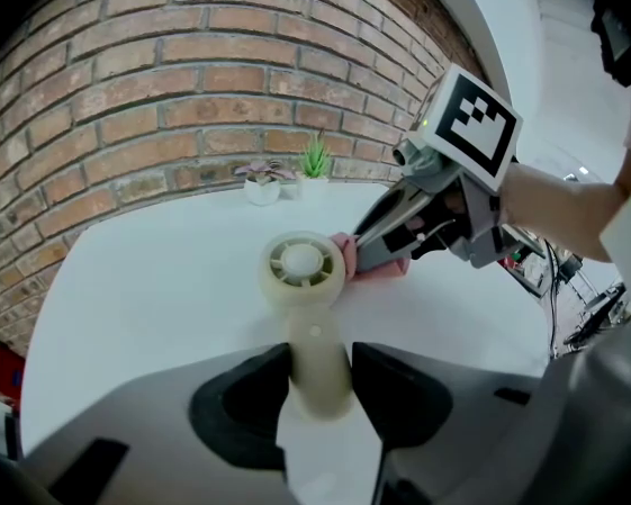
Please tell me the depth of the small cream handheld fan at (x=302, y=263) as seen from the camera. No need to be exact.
about 12 cm
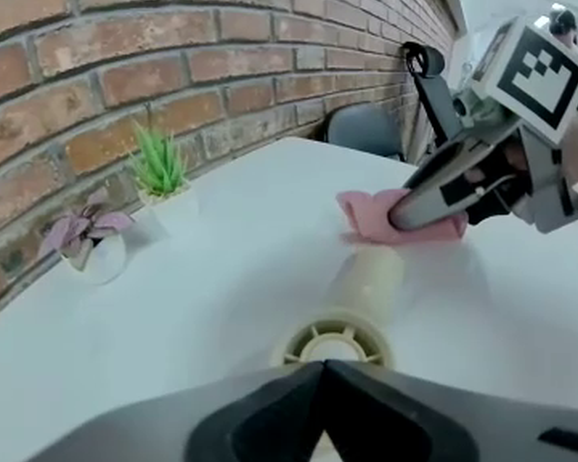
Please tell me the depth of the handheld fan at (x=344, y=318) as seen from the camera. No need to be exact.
about 14 cm
